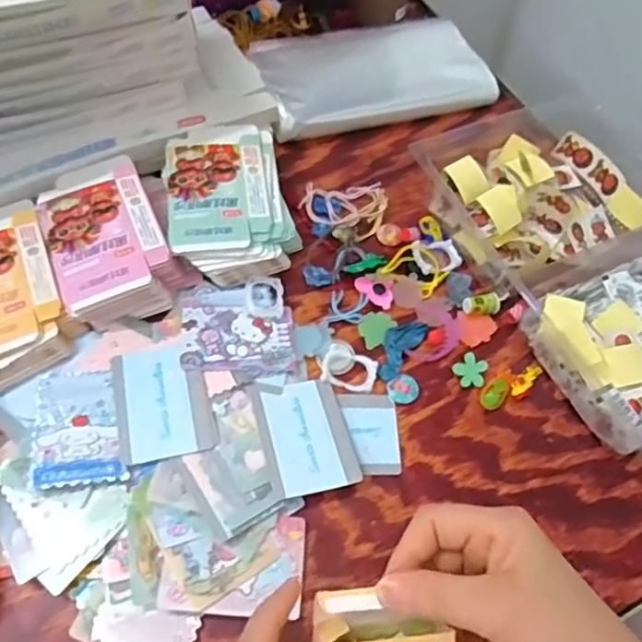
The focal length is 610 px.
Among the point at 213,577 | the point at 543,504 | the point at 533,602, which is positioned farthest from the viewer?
the point at 543,504

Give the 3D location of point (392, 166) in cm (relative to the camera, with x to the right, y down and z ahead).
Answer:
(7.1, -15.3, 60.5)

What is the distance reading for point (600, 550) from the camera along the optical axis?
409 millimetres

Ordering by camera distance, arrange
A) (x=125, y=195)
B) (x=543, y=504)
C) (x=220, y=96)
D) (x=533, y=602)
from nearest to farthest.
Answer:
(x=533, y=602) → (x=543, y=504) → (x=125, y=195) → (x=220, y=96)

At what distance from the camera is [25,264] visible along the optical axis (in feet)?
1.58

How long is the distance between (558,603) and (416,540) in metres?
0.07

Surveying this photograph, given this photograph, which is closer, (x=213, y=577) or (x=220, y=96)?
(x=213, y=577)

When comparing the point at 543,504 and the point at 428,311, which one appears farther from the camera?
the point at 428,311

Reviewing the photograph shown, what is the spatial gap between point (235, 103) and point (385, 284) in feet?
0.77

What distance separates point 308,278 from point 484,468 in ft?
0.69

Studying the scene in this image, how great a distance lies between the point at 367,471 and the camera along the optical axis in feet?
1.44

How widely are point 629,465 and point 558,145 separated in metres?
0.32

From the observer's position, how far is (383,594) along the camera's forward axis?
297 millimetres

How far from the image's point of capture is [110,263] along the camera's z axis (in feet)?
1.55

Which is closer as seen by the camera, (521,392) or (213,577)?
(213,577)

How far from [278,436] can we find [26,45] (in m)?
0.35

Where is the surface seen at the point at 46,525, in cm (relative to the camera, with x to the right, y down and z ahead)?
(-17.8, 13.2, 39.4)

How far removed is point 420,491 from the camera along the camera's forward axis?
1.417ft

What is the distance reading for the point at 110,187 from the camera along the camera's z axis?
51.3cm

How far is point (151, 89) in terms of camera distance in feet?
1.85

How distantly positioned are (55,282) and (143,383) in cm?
11.0

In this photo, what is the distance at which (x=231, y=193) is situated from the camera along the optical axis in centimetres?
52.0

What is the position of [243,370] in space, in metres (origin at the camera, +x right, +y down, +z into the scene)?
(-0.059, 0.038, 0.465)
